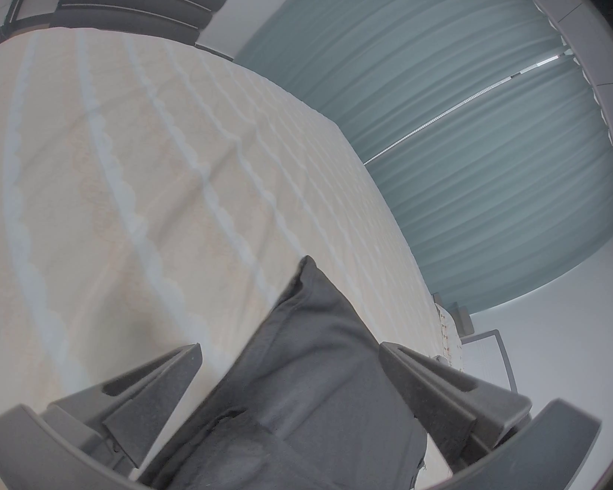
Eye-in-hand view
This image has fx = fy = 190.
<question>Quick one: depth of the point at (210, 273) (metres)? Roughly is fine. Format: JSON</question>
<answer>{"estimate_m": 0.14}</answer>
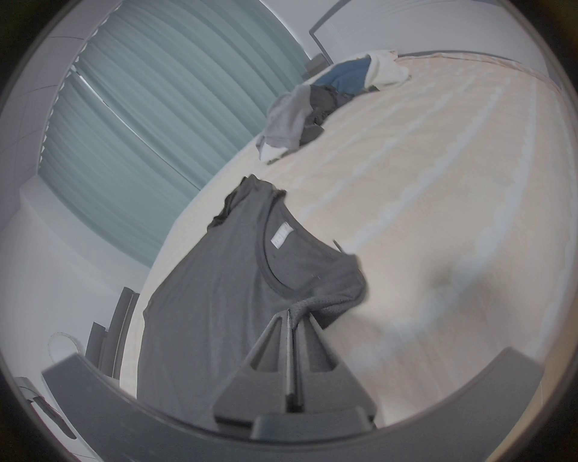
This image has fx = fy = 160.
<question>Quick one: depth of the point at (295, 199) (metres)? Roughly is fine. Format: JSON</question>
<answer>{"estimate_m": 0.22}</answer>
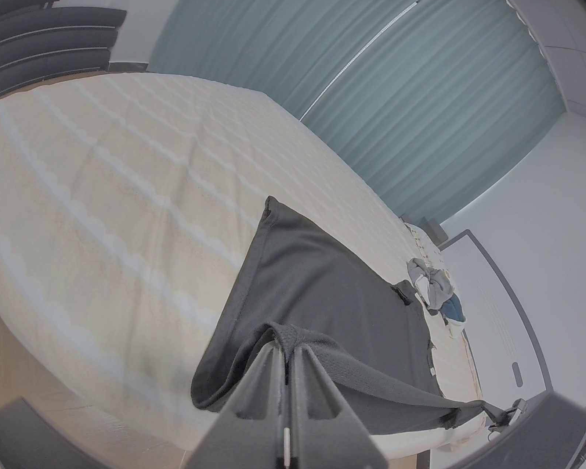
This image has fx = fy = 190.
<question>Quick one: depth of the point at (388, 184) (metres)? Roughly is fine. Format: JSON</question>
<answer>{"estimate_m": 1.69}</answer>
